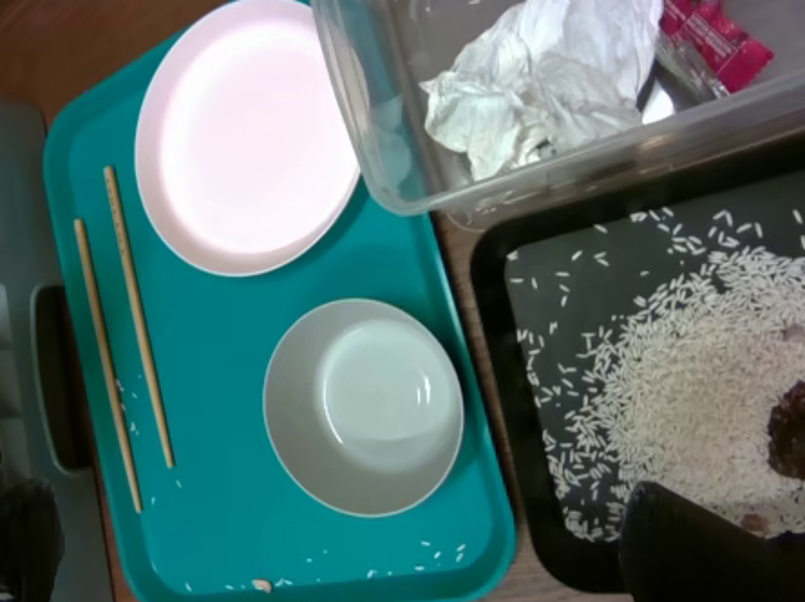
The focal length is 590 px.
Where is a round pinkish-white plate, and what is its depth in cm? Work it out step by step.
Position in the image: (245, 156)
Edges: (200, 20), (276, 267)
Size in the image = √((276 − 200)² + (267 − 20)²) = 258 px
Real size ≈ 18.3 cm
Distance from the camera = focal length × real size ÷ size in the image = 590 × 18.3 ÷ 258 = 41.8 cm
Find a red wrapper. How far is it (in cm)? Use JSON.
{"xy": [695, 22], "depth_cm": 26.0}
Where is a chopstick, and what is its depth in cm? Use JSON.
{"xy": [80, 226], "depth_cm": 47.9}
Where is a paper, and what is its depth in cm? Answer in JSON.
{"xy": [538, 89], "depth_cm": 27.9}
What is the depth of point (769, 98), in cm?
20.1
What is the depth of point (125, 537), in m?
0.448
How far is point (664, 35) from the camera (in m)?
0.267
